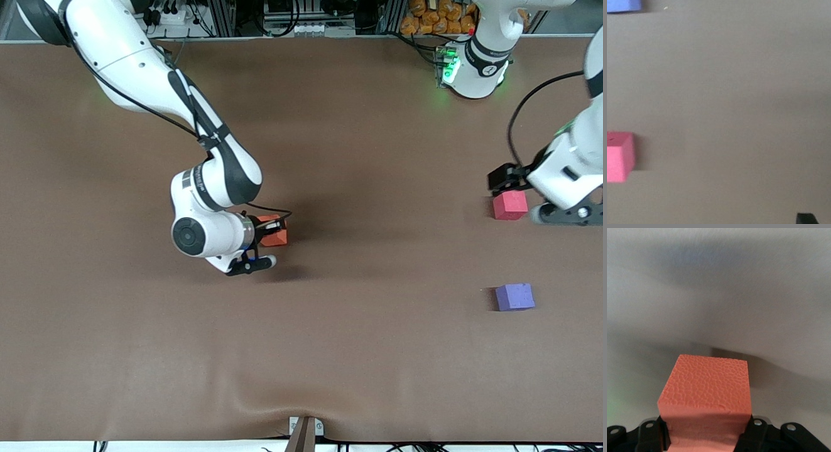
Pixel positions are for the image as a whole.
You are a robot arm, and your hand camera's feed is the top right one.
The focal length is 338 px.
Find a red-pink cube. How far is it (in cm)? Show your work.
Pixel: (609, 157)
Opposite edges: (608, 131), (608, 182)
Size in pixels = 182 - 131 = 51 px
Real size ≈ 8.1 cm
Depth = focal length × real size / size in pixels = 338 × 8.1 / 51 = 53.7 cm
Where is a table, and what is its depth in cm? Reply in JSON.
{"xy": [828, 66], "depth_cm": 51.4}
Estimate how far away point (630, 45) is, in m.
0.512
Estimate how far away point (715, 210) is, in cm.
58.8
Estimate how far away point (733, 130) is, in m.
0.546
